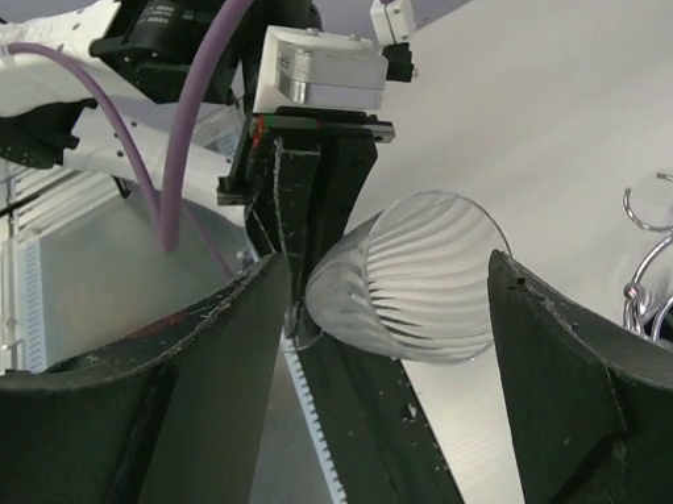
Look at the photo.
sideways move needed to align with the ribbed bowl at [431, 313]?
Right by 0.015 metres
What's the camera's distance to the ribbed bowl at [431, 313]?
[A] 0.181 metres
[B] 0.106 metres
[A] 0.181 metres
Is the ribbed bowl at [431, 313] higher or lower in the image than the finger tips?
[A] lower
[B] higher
[A] lower
